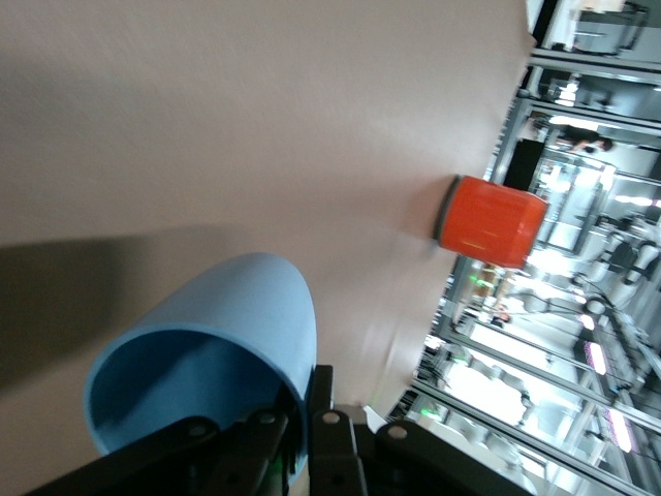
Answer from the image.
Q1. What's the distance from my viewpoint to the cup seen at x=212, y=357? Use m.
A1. 0.199 m

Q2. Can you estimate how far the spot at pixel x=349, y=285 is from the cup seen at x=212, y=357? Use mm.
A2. 379 mm

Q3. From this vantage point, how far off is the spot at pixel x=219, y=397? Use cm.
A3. 18.7 cm

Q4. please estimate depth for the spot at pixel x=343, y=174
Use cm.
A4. 43.0 cm

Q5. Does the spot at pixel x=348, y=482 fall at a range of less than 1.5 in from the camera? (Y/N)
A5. N

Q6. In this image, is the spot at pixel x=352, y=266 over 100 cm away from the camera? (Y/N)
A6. N

